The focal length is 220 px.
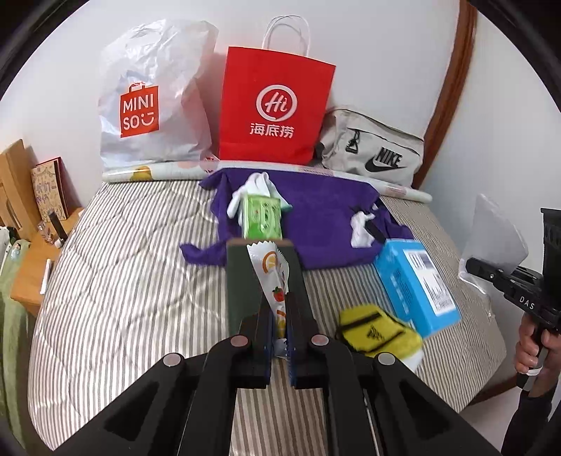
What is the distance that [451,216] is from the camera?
22.68 inches

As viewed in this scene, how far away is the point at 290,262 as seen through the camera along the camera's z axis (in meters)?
0.227

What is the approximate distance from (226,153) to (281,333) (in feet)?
1.464

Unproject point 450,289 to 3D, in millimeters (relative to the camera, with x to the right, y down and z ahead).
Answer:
(365, 97, 336)

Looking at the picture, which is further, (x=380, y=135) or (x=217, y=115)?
(x=380, y=135)

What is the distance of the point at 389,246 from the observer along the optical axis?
0.958 ft

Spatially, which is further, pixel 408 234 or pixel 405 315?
pixel 408 234

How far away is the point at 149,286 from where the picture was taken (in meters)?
0.235

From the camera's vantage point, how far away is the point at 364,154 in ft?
1.550

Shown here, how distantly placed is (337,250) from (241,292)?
0.516ft

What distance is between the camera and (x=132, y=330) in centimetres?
19.2

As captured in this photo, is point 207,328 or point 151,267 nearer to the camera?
point 207,328

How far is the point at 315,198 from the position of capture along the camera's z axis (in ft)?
1.380

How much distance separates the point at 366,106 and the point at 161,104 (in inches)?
21.88

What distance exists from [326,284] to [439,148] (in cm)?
74.0

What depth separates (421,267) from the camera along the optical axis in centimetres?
26.8

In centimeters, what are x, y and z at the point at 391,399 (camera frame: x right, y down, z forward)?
(3.2, 4.4, 4.2)

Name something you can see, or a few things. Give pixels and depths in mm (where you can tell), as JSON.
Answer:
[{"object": "striped bed", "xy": [123, 273], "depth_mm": 237}, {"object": "dark box", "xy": [238, 280], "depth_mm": 200}, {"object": "fruit-print pouch", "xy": [271, 280]}]
